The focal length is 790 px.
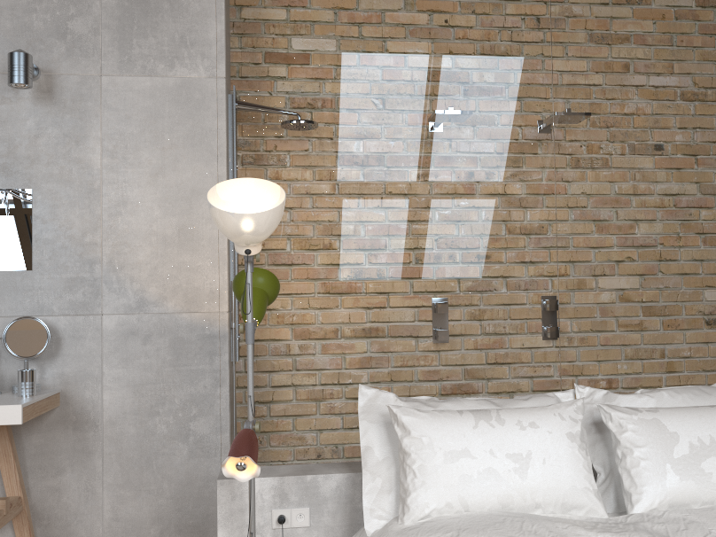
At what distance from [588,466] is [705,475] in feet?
1.32

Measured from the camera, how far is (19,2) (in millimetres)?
3738

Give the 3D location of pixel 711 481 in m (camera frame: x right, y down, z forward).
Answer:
(1.22, 0.73, 2.66)

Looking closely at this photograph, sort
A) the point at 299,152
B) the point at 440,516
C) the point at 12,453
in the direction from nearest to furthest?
the point at 440,516
the point at 299,152
the point at 12,453

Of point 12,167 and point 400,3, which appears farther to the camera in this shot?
point 12,167

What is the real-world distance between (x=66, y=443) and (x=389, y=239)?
1.80 metres

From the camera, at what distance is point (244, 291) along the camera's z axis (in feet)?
8.83

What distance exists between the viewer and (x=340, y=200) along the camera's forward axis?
10.6ft

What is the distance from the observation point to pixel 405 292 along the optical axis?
3231 millimetres

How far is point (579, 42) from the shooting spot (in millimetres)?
3355

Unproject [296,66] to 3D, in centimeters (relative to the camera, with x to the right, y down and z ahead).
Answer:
(-25, -83, 322)

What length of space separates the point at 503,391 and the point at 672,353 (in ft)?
2.51

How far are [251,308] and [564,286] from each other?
1.35 meters

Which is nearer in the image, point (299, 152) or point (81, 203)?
point (299, 152)

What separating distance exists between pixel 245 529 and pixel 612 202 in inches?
78.9

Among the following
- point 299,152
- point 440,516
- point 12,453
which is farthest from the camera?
point 12,453

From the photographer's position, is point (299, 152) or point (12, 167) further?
point (12, 167)

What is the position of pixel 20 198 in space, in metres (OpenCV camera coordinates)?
(-1.56, -0.32, 3.70)

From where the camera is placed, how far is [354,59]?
10.7ft

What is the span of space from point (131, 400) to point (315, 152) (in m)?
1.49

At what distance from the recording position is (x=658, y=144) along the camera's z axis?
3.37m

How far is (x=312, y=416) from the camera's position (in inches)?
125

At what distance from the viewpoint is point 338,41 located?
10.6ft
